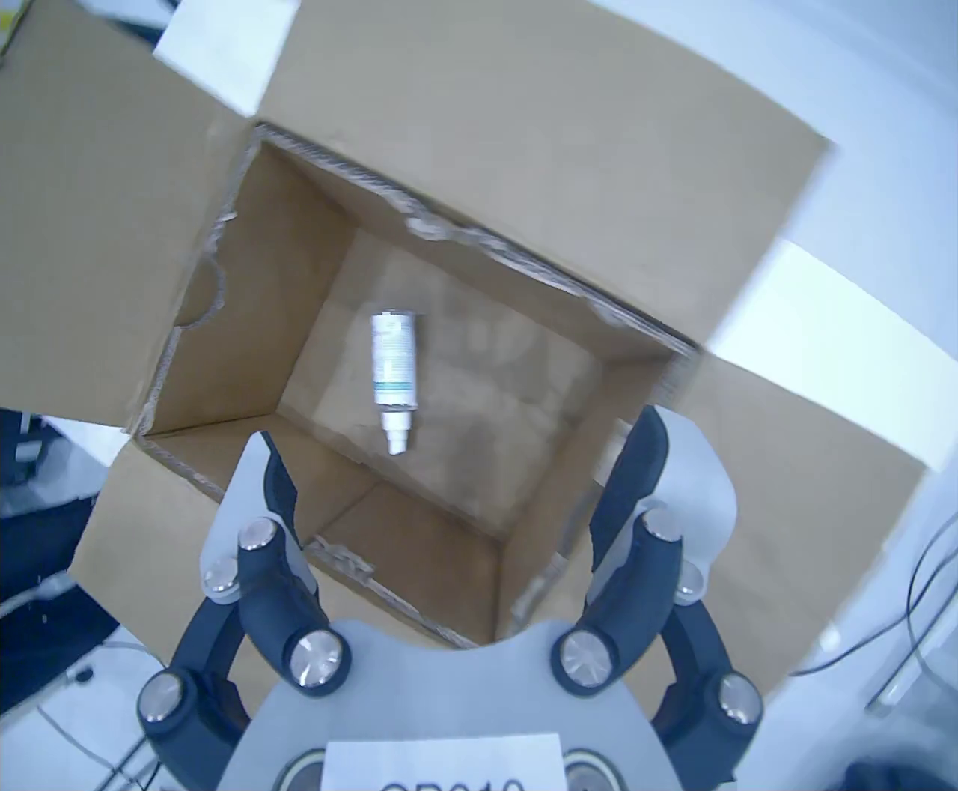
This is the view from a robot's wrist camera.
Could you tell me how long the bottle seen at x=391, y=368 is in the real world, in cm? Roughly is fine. 14 cm.
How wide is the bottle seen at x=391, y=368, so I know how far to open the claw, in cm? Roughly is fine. 4 cm.
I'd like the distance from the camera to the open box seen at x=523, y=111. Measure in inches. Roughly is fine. 7 in.
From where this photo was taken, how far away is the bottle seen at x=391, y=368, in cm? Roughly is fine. 33 cm.
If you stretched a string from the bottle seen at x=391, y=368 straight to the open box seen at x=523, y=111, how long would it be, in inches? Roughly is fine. 9 in.
